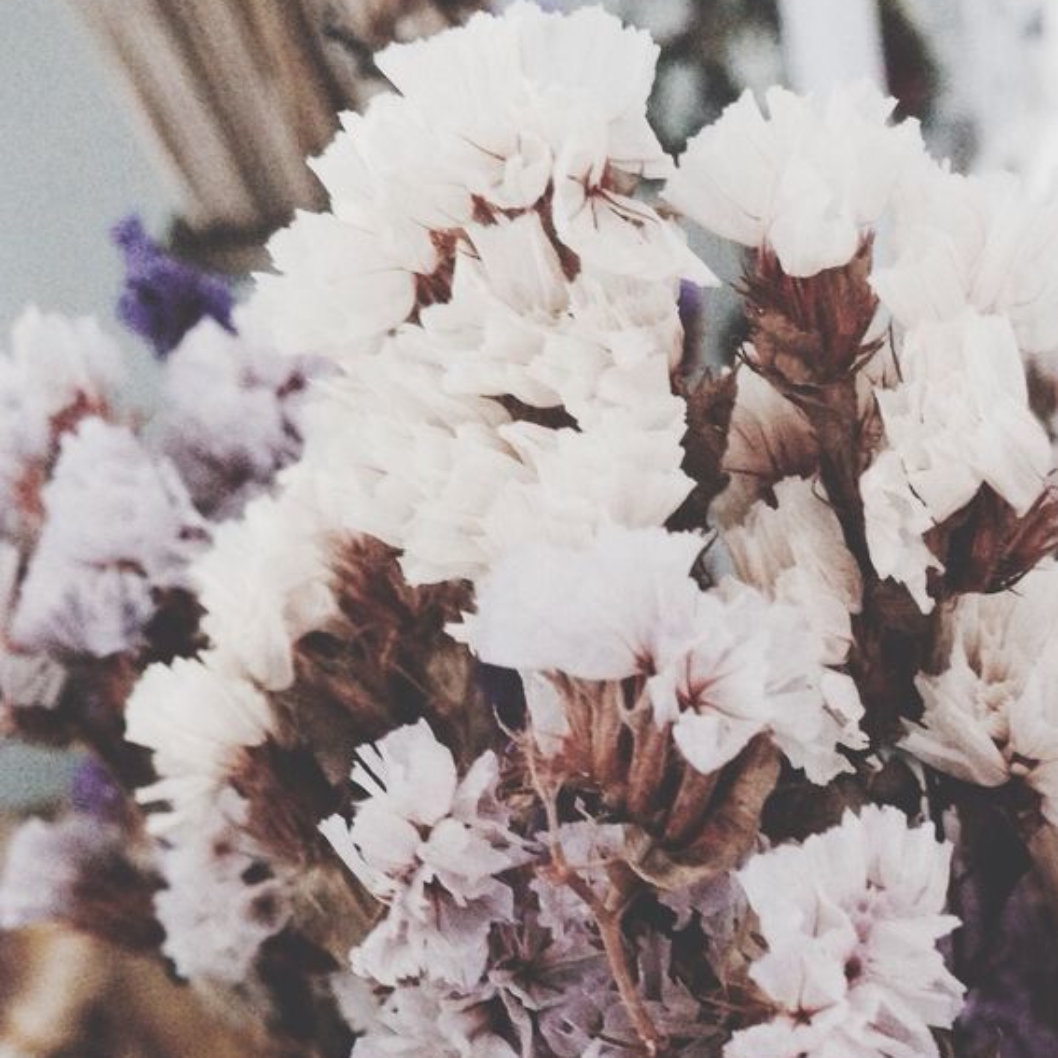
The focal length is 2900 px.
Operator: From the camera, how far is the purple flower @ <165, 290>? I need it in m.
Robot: 0.43
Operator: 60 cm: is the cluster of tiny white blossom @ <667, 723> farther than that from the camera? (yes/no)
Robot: no
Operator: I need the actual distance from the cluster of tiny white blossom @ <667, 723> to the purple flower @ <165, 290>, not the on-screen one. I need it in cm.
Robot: 17
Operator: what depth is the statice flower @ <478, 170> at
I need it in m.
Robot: 0.32
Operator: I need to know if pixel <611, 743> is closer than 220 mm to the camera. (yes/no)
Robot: no
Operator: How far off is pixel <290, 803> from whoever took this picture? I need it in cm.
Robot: 36
